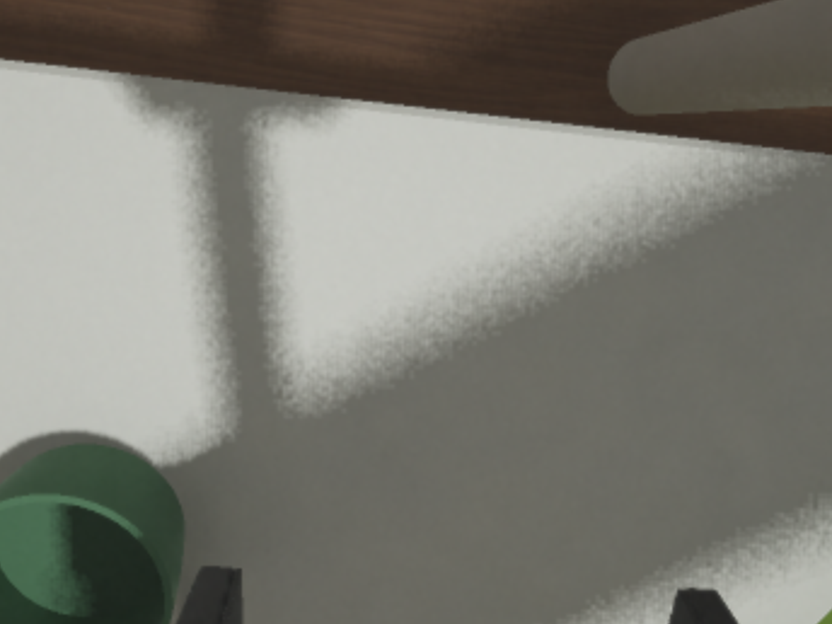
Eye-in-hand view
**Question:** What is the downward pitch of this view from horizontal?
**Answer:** 74 degrees

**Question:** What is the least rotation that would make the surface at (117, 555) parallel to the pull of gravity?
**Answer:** 90 degrees

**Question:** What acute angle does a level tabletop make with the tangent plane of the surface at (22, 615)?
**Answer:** 85 degrees

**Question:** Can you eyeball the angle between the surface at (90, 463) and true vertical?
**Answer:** 5 degrees

